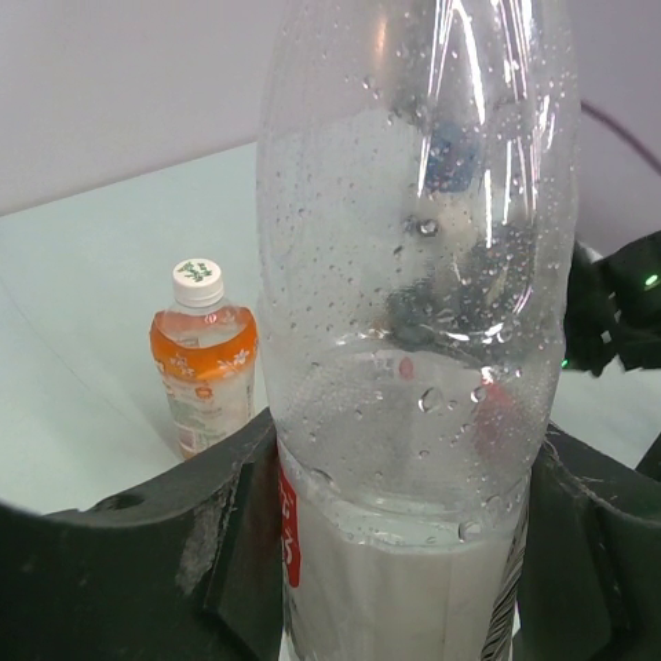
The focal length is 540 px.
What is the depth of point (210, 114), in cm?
76.0
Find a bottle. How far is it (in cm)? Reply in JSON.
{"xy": [204, 338], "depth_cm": 35.0}
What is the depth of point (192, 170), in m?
0.76
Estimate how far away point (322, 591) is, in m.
0.10
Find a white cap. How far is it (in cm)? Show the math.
Pixel: (198, 285)
Edge pixels: (174, 282), (222, 282)
Apparent span = 222 − 174 = 48 px
Real span ≈ 2.8 cm
Distance = focal length × real span / apparent span = 540 × 2.8 / 48 = 31.5 cm
